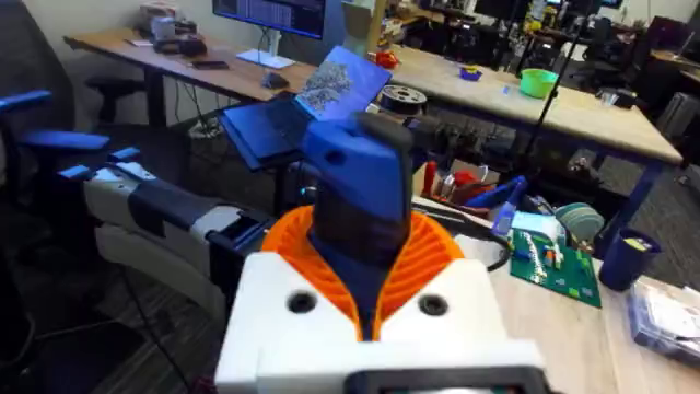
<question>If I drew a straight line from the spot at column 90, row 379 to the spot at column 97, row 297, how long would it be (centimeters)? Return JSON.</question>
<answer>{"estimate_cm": 37.1}</answer>
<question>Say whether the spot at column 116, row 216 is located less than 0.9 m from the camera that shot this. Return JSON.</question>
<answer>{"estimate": true}</answer>
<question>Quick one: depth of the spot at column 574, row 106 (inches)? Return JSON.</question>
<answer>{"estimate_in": 93.1}</answer>
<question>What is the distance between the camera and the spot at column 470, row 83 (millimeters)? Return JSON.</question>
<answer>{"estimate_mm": 2393}</answer>
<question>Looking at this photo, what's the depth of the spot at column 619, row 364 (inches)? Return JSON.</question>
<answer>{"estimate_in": 23.3}</answer>
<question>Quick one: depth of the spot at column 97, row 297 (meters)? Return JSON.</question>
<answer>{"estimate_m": 1.589}</answer>
